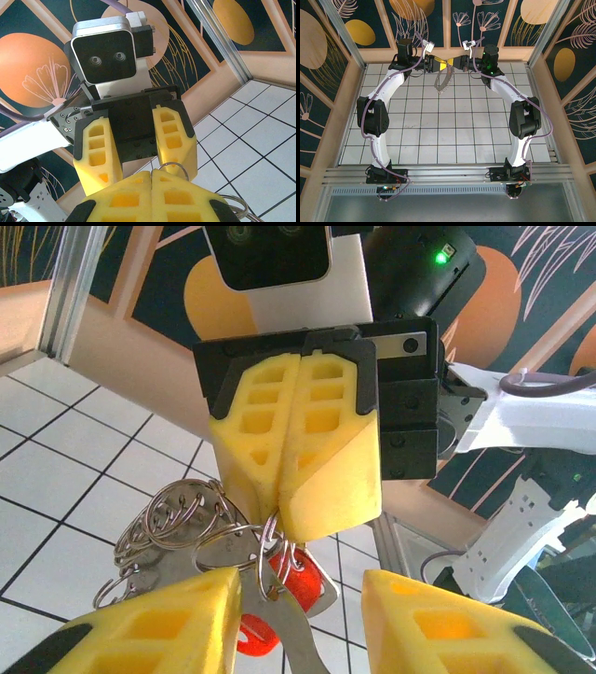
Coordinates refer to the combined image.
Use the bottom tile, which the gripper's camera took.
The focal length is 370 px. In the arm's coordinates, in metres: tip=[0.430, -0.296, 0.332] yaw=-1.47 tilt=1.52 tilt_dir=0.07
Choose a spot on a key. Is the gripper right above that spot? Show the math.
Key: at (308, 588)
Where the gripper would land: (295, 593)
Error right in the picture ≈ 0.008 m
Error up in the picture ≈ 0.009 m
Picture right, in the arm's axes = (cos(yaw), sin(yaw)) = (cos(-1.47), sin(-1.47)) = (0.101, -0.995)
Picture up, in the arm's axes = (-sin(yaw), cos(yaw)) = (0.995, 0.101)
Move = error right × picture right + error up × picture up = 0.008 × (0.101, -0.995) + 0.009 × (0.995, 0.101) = (0.010, -0.007) m
Target = tip + move = (0.430, -0.296) + (0.010, -0.007) = (0.440, -0.303) m
Length of the move = √(0.010² + (-0.007)²) = 0.012 m
Lined up (within 0.02 m)? 0.012 < 0.02, so yes
